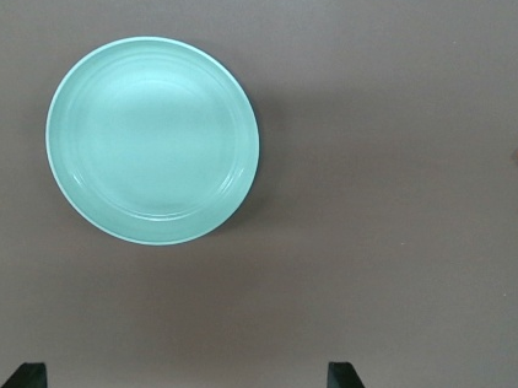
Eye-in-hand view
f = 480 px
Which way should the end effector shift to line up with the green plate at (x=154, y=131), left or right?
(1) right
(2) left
2
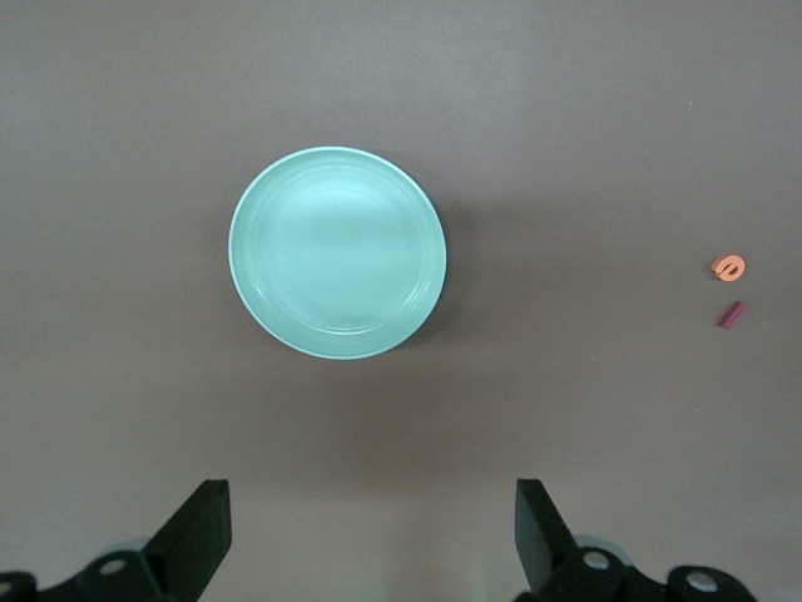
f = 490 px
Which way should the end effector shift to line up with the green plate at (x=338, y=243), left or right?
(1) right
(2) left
2
